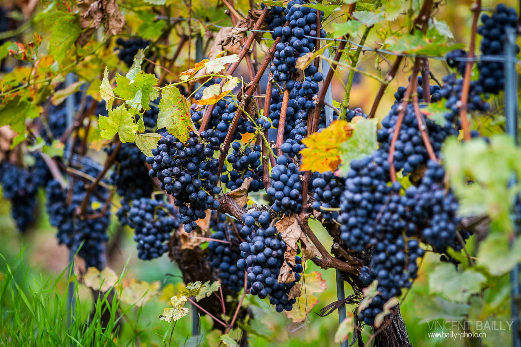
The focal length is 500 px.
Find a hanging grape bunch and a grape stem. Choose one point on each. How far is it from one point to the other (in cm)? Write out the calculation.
Hanging grape bunch: at (265, 260), depth ≈ 73.7 cm
Grape stem: at (236, 63), depth ≈ 81.0 cm
Difference in the image plane ≈ 30.8 cm
Depth difference = 81.0 − 73.7 = 7.3 cm
Straight-line distance = √(difference in the image plane² + depth difference²) = √(30.8² + 7.3²) = 31.7 cm
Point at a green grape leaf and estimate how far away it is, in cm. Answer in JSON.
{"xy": [358, 142], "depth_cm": 66.8}
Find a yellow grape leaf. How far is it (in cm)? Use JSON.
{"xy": [325, 147], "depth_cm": 68.6}
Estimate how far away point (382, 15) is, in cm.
69.8
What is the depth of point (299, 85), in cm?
77.8
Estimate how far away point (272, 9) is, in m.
0.81
